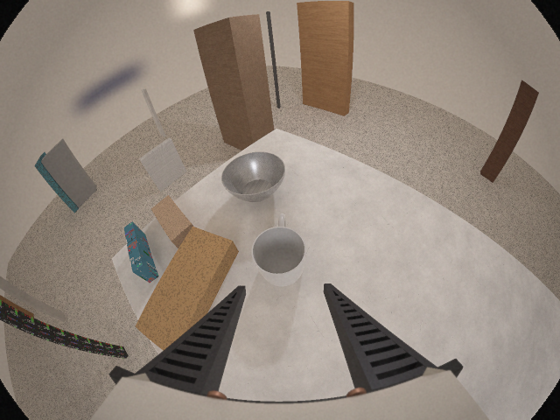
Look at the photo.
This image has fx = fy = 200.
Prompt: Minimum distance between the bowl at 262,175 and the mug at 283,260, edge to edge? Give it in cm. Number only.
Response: 5.0

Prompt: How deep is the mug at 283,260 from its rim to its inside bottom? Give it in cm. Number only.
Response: 6.1

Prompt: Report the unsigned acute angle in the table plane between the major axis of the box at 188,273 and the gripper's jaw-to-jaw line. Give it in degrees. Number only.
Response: 68

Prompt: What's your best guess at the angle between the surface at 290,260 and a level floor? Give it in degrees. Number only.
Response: 0

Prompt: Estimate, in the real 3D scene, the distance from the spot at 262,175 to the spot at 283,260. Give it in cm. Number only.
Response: 20.8

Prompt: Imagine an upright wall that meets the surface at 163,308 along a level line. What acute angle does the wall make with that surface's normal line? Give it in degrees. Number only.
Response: 0

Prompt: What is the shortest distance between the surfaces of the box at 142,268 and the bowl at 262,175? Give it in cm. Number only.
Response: 20.5

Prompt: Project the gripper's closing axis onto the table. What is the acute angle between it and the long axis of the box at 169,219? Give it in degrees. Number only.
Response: 44

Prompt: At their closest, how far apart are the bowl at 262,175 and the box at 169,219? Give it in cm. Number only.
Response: 9.4

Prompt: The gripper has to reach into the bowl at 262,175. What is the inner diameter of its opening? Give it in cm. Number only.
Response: 12.6

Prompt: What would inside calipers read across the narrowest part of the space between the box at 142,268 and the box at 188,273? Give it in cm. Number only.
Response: 4.1

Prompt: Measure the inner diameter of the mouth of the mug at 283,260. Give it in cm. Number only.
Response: 7.2

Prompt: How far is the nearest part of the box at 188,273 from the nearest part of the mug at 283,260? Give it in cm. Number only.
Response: 4.5

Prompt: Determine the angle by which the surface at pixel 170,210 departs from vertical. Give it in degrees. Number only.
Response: 90

